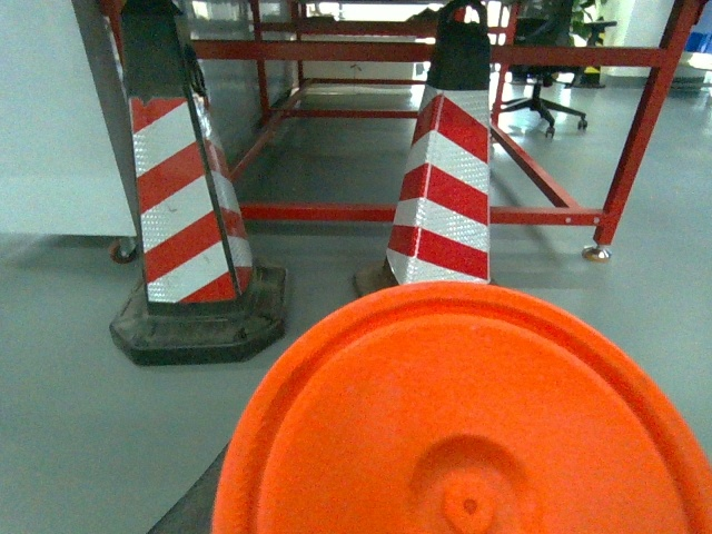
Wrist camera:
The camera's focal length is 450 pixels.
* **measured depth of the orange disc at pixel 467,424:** 8 centimeters.
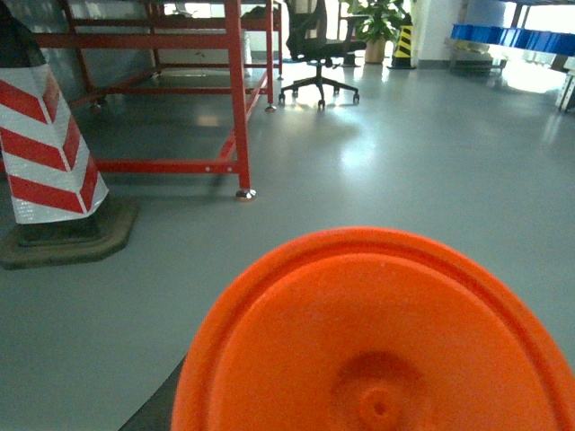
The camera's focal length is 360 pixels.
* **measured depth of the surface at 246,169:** 136 centimeters.
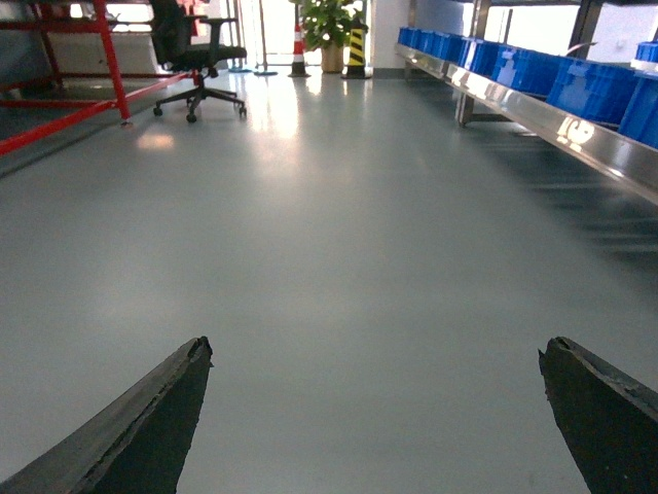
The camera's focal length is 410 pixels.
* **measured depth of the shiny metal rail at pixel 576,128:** 125 centimeters.
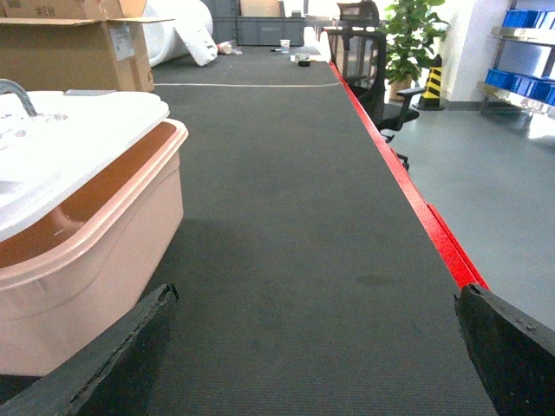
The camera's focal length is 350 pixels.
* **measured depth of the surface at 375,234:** 51 centimeters.
